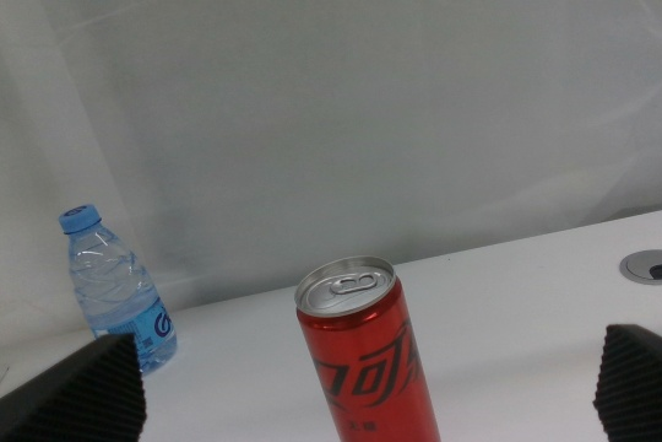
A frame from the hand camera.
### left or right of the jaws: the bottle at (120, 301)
left

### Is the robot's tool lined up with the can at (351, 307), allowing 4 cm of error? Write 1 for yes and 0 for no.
0

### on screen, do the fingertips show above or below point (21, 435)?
above

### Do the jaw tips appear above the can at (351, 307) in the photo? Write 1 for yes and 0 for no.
0

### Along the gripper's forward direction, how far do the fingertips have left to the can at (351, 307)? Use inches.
5.1 in

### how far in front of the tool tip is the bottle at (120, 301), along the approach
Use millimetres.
347 mm

